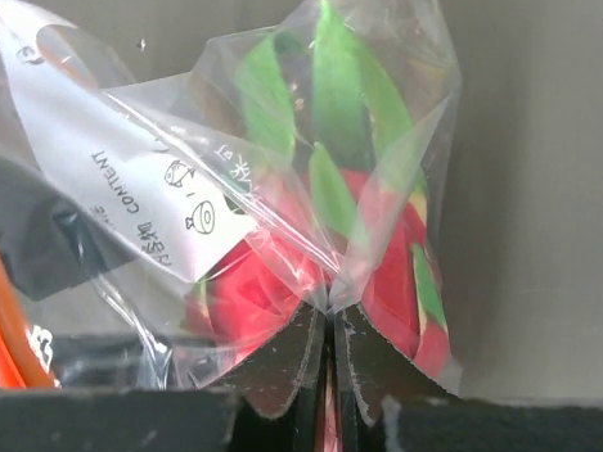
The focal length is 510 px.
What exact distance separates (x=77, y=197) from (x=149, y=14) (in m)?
0.160

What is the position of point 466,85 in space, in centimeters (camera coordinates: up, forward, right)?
(6.1, 21.3, 7.1)

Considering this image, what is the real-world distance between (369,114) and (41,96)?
0.117 m

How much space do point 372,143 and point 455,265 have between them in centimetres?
7.2

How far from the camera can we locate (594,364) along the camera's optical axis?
0.192 m

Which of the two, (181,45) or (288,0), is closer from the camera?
(288,0)

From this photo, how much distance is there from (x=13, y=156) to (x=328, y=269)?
119mm

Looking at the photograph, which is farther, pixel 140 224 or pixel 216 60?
pixel 216 60

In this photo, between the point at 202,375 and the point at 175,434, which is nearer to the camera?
the point at 175,434

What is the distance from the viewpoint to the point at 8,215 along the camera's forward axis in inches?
7.04

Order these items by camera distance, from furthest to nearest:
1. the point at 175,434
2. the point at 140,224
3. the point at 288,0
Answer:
1. the point at 288,0
2. the point at 140,224
3. the point at 175,434

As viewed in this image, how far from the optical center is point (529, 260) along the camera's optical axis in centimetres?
20.3

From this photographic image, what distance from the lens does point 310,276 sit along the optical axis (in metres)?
0.144

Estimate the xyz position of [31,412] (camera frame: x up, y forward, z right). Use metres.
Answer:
(-0.012, 0.035, -0.018)

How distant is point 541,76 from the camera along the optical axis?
0.652 ft

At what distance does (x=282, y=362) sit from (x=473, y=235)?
14.5cm

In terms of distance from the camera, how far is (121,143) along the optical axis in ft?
0.581

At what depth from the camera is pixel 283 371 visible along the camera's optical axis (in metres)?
0.088

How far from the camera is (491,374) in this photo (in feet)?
0.691

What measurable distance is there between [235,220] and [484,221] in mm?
112

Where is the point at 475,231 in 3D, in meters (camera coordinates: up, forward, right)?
(-0.002, 0.213, 0.075)

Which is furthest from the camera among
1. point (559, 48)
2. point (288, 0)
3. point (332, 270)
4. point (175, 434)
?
point (288, 0)

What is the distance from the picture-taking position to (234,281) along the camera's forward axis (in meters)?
0.158
